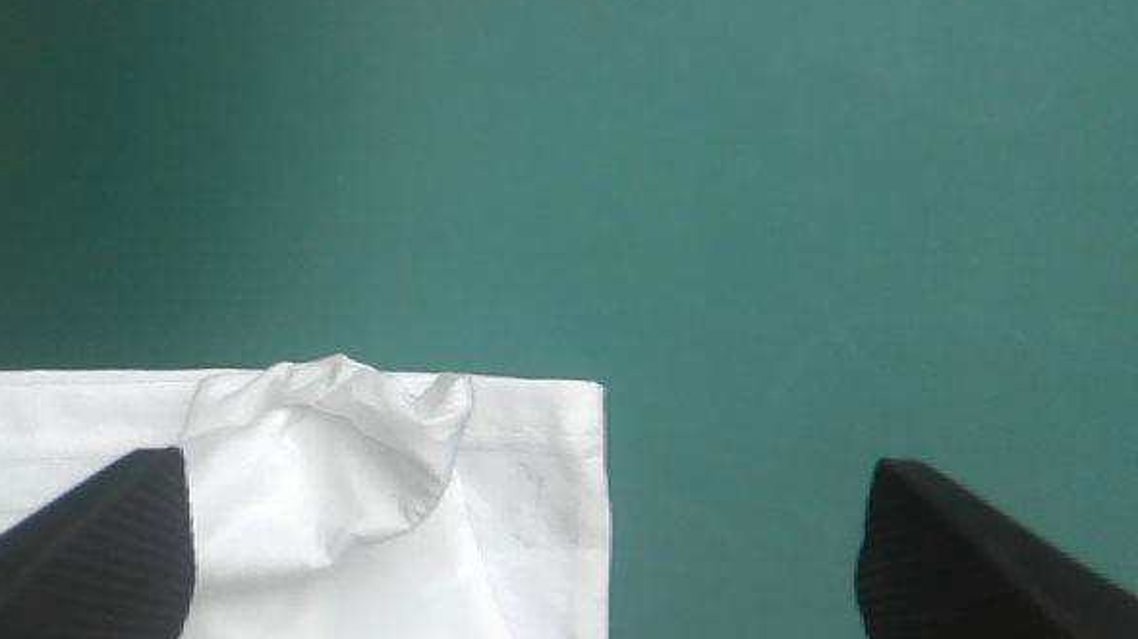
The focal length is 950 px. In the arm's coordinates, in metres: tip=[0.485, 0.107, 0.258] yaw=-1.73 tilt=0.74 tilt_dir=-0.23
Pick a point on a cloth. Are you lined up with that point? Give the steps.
Cloth: at (397, 609)
Spot straight below the gripper: (481, 588)
Gap right in the picture ~ -0.023 m
Gap up in the picture ~ -0.006 m
Picture right, in the arm's axes = (cos(yaw), sin(yaw)) = (cos(-1.73), sin(-1.73)) = (-0.159, -0.987)
Picture up, in the arm's axes = (-sin(yaw), cos(yaw)) = (0.987, -0.159)
Move = gap right * picture right + gap up * picture up = -0.023 * (-0.159, -0.987) + (-0.006) * (0.987, -0.159) = (-0.002, 0.024) m
Target = tip + move = (0.485, 0.107) + (-0.002, 0.024) = (0.483, 0.131) m
Distance to move = sqrt((-0.002)**2 + 0.024**2) = 0.024 m
Lined up (within 0.02 m)? 0.024 >= 0.02, so no
